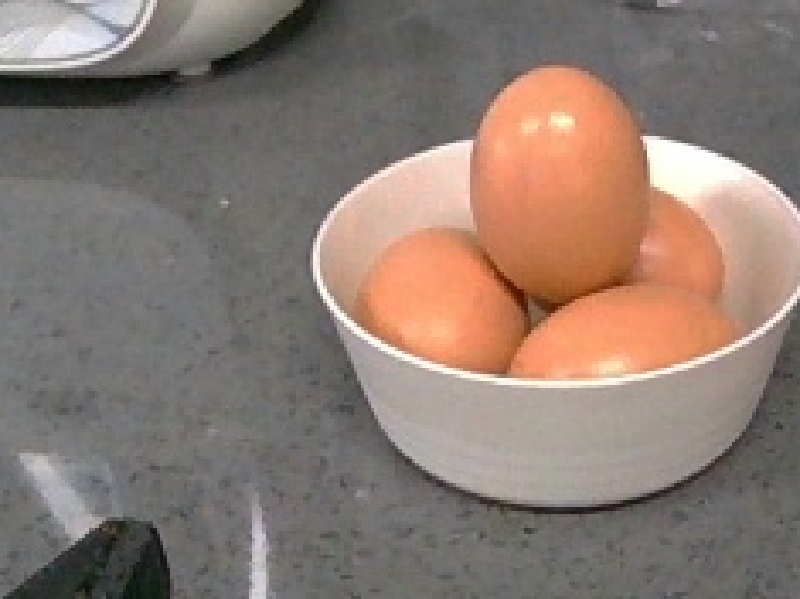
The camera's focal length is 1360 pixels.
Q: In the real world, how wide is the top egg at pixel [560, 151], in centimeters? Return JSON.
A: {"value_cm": 4.0}
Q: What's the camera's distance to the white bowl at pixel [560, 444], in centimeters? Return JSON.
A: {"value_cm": 28.8}
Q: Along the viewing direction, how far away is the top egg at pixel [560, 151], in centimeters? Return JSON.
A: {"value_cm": 30.2}
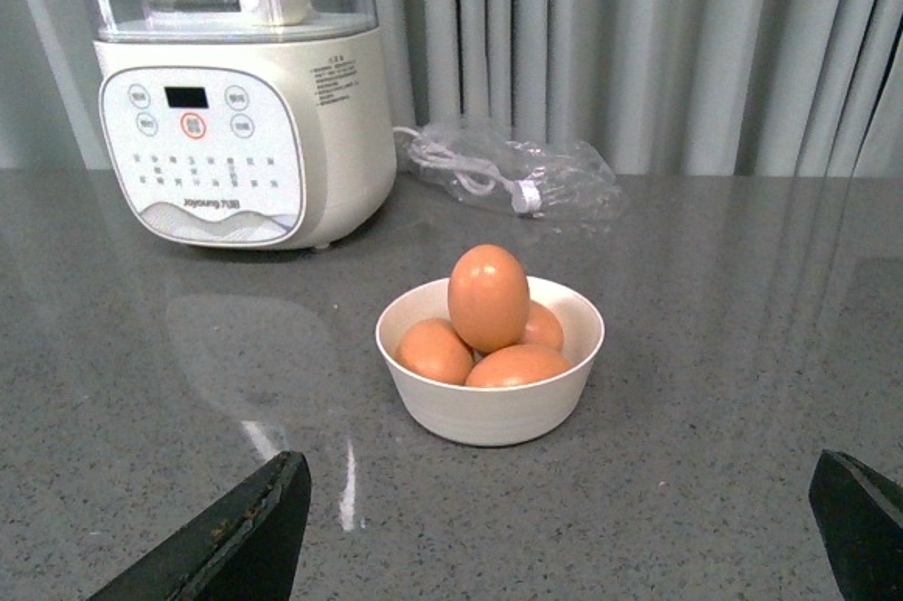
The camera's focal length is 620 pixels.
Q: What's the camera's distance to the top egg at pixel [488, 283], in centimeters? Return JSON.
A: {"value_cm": 30.2}
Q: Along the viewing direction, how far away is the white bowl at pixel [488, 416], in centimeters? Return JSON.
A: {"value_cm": 28.8}
